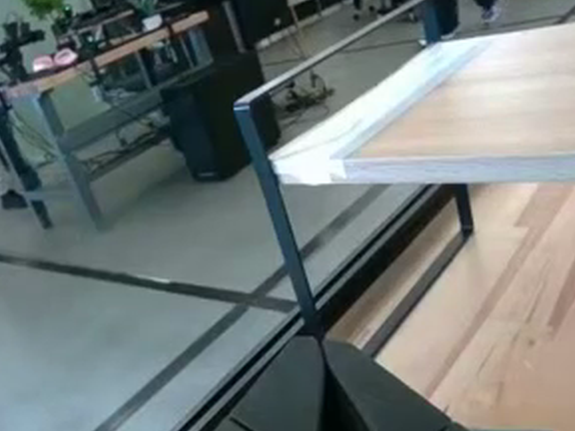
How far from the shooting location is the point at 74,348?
8.188ft

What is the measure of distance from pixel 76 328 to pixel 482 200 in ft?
7.862

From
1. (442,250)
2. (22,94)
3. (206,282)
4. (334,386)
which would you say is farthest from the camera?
(22,94)

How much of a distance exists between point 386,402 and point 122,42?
12.894ft

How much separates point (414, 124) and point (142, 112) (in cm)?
368.4

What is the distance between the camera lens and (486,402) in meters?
0.338

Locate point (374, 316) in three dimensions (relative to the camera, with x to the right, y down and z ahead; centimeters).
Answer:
(5.9, 7.0, 44.3)

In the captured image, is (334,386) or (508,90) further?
(508,90)

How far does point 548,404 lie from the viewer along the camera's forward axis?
0.324 meters

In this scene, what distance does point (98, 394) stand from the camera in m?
2.142

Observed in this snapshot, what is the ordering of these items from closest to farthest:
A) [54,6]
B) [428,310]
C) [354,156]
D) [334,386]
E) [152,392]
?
[334,386], [354,156], [428,310], [152,392], [54,6]

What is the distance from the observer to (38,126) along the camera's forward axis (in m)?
3.799

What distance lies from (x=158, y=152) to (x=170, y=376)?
2.875 meters

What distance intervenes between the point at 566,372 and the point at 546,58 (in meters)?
0.165

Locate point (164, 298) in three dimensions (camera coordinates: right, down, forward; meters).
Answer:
(-0.514, 0.348, 2.675)

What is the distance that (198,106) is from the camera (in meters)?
3.737

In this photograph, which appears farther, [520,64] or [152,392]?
[152,392]

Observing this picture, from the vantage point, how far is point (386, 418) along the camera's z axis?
0.074 metres

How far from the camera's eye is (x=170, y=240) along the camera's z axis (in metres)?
3.245

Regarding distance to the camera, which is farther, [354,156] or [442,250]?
[442,250]

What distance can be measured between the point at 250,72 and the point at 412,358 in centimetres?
377.9

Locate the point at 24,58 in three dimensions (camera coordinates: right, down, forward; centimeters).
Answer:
(-148.2, -87.9, 366.0)

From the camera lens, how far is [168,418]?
1.911 metres
